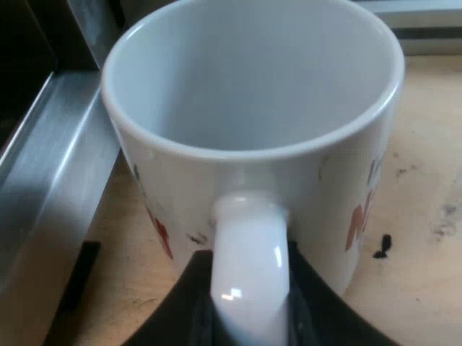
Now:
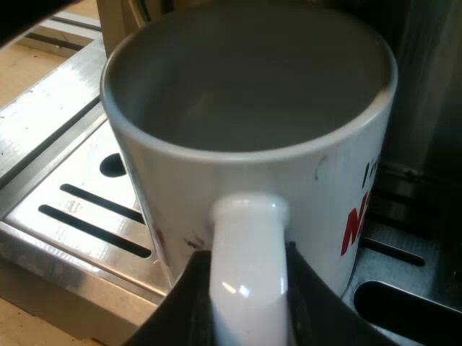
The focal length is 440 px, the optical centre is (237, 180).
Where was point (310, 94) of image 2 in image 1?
out of view
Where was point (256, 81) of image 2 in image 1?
out of view
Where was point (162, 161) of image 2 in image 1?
moved
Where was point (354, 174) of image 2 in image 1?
moved
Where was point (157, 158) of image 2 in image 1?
moved
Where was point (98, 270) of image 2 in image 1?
out of view
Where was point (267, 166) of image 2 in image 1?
moved
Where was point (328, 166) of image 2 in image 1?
moved
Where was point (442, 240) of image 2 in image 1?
out of view
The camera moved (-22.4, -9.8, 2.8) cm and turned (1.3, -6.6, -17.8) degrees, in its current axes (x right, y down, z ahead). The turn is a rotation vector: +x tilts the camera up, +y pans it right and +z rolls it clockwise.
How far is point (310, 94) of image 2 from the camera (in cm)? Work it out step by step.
Match in image 1: out of view, so can't triangulate
Depth ≈ 16.4 cm
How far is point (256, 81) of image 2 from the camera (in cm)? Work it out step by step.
Match in image 1: out of view, so can't triangulate
Depth ≈ 16.8 cm
